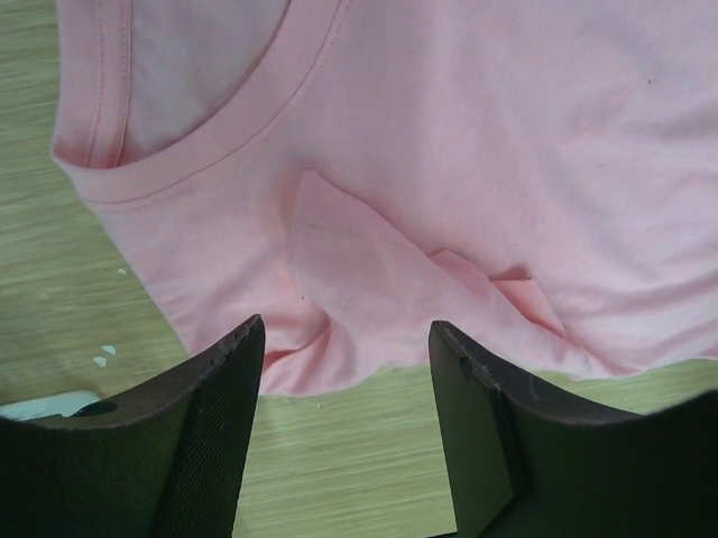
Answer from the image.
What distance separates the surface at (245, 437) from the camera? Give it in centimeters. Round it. Roughly 12 cm
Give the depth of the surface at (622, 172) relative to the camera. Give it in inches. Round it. Roughly 8 in
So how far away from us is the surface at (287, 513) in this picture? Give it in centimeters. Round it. Roughly 33 cm
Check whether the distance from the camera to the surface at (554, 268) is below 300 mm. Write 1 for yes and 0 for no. 1
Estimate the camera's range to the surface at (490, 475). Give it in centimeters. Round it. Roughly 9 cm
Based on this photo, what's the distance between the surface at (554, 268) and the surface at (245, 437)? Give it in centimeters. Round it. Roughly 18 cm
